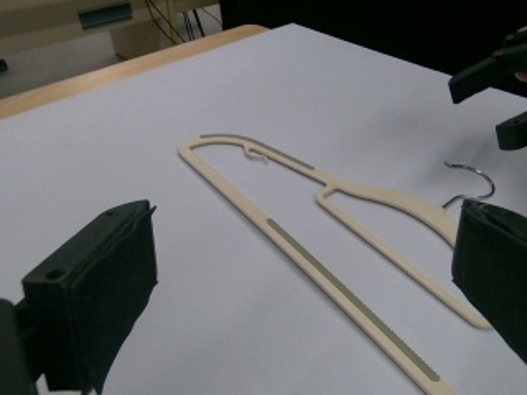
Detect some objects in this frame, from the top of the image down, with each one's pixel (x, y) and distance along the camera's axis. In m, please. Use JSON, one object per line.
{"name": "beige clothes hanger", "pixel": [435, 218], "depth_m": 0.283}
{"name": "beige clothes hanger", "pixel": [405, 357], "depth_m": 0.202}

